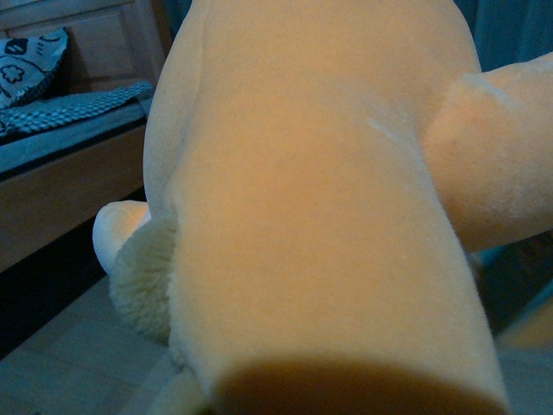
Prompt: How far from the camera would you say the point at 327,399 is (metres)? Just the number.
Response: 0.066

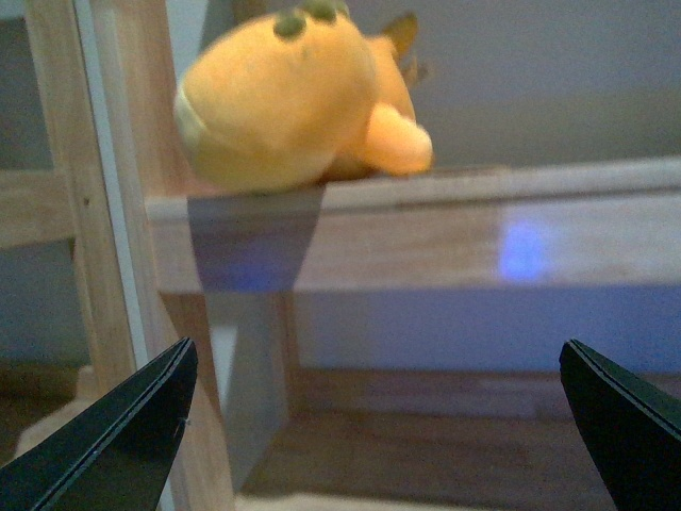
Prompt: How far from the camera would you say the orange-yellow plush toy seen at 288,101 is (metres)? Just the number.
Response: 0.222

